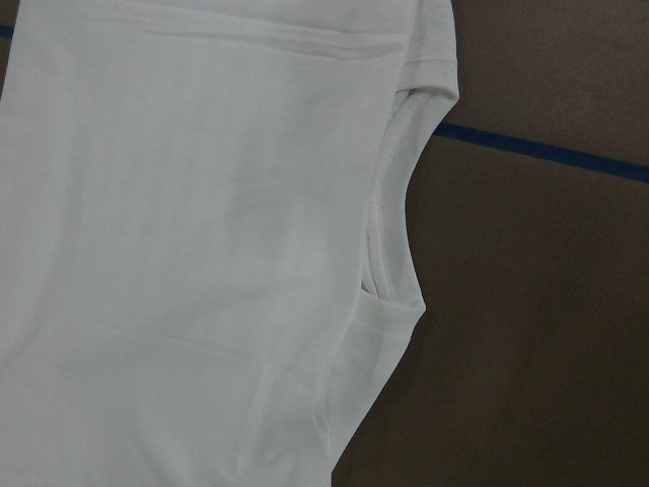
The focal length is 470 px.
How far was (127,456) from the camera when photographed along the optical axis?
33.9cm

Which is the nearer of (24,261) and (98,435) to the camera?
(98,435)

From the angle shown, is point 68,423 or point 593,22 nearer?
point 593,22

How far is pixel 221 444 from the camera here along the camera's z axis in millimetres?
327

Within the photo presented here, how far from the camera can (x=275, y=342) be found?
32.7cm

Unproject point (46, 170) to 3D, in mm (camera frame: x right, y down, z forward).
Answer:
(-224, -57, 374)

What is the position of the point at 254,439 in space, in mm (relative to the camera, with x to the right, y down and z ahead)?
(-50, 137, 324)

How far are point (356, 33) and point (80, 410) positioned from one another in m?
0.34

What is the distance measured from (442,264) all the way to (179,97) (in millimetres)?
232

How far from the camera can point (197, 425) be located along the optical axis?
33.2 centimetres

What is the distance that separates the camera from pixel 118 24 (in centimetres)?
37.4

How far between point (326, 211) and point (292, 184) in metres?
0.03

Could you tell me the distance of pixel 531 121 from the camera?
12.22 inches

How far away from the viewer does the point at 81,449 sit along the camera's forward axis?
1.132ft

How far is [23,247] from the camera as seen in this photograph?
37.5 centimetres

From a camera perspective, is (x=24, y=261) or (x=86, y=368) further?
(x=24, y=261)

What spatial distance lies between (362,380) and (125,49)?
312 millimetres

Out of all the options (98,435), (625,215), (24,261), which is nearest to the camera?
(625,215)

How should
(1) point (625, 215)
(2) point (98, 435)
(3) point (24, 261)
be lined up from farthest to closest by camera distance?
(3) point (24, 261), (2) point (98, 435), (1) point (625, 215)

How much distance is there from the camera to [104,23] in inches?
14.82

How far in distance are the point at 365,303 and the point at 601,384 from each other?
15.4 cm

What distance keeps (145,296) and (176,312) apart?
29mm

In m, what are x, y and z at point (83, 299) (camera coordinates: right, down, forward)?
(-0.186, 0.044, 0.360)
